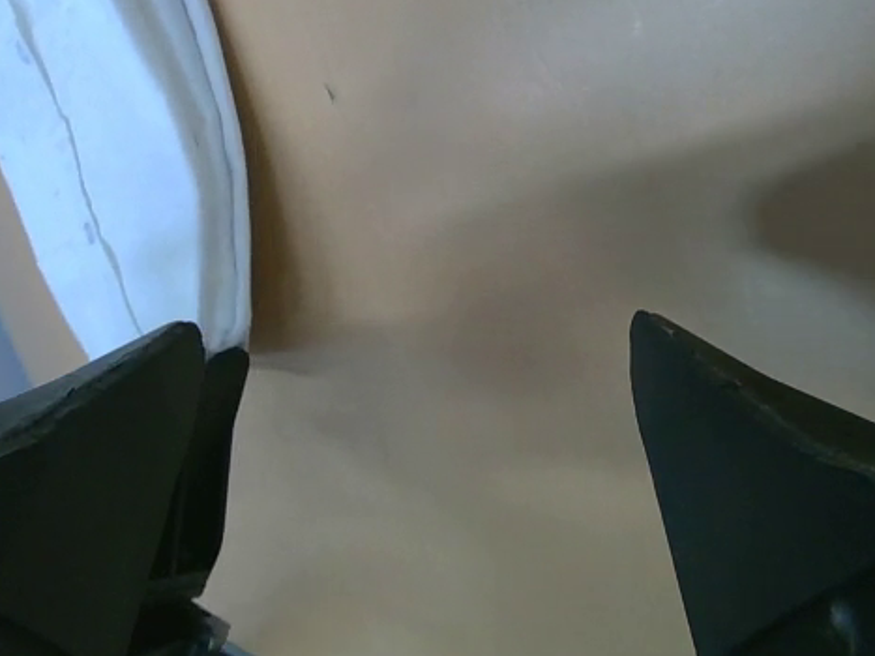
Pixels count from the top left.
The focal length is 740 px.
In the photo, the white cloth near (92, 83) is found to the left of the gripper.
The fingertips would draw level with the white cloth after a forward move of 156 millimeters.
